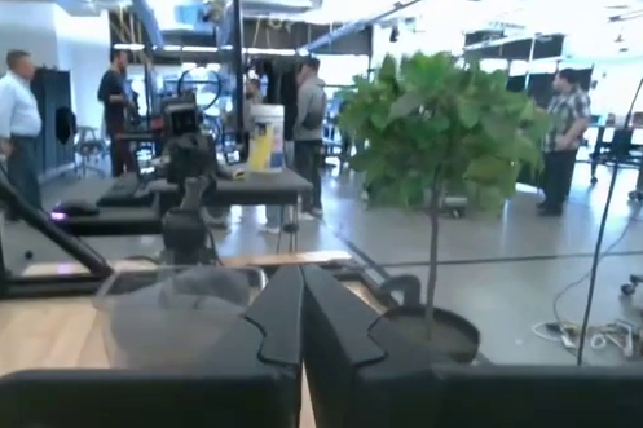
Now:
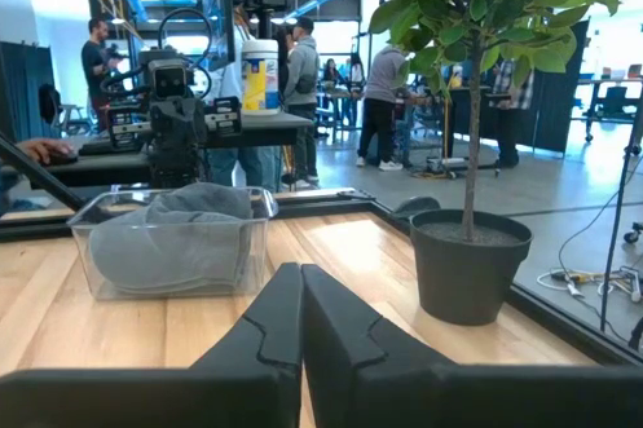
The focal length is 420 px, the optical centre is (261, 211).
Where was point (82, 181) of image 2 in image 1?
[101, 231]
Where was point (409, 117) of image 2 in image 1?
hidden
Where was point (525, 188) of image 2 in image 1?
[527, 230]
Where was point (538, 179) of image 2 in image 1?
[540, 222]
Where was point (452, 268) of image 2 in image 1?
hidden
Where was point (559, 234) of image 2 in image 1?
[556, 282]
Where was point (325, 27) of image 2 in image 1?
[337, 61]
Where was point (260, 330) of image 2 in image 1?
on the gripper
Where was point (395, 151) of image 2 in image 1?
hidden
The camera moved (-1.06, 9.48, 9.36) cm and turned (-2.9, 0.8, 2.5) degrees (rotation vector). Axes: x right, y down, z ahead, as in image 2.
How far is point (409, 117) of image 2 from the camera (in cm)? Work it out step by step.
Match in image 1: hidden, so can't triangulate
Depth by eye ≈ 443.8 cm
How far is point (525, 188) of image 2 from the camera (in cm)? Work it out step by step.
Match in image 1: (527, 230)
Lens distortion: small
Without the rotation = (527, 230) rotated by (2.9, -0.8, -2.5) degrees = (519, 197)
Parallax in y = 197 − 188 = 9 px, too small to triangulate
Depth by eye ≈ 392.7 cm
